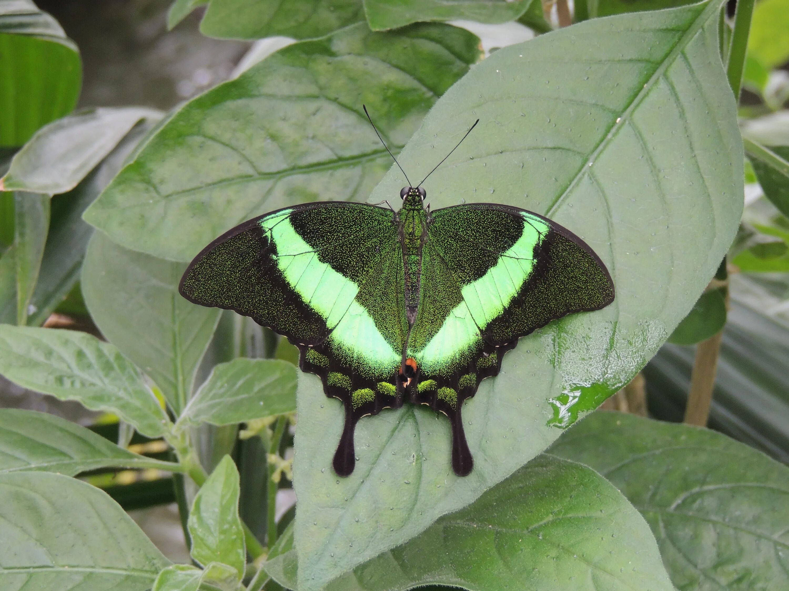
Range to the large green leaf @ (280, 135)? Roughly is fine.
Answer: About 0.20 meters
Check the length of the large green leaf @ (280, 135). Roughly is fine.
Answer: About 0.09 meters
